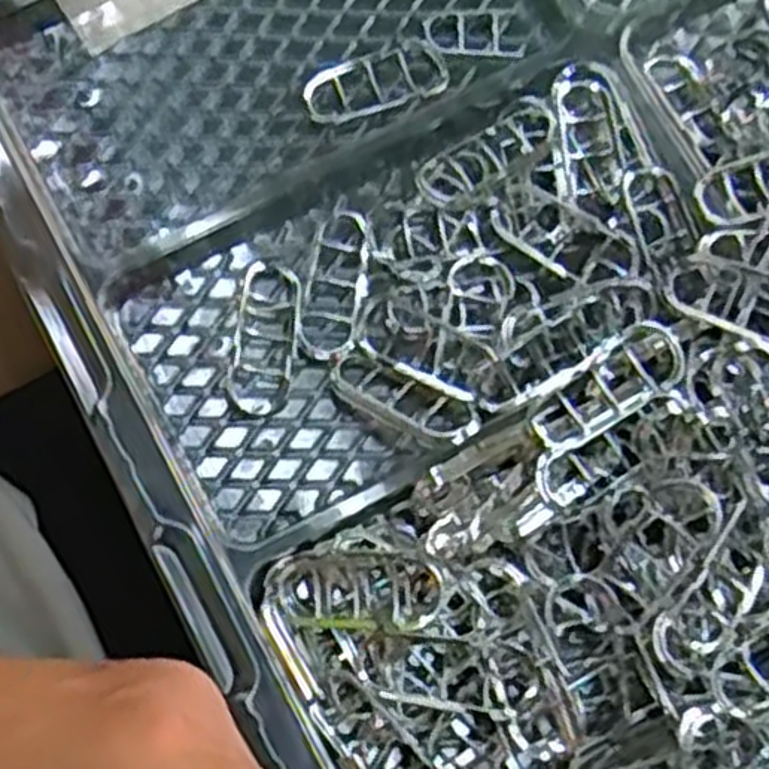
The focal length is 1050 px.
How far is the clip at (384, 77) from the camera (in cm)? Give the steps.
Opposite edges: (304, 105), (445, 60)
Actual size ~ 5.4 cm
Size in pixels = sqrt((445 - 304)**2 + (105 - 60)**2) = 148 px
Depth = focal length * actual size / size in pixels = 1050 * 5.4 / 148 = 38.3 cm
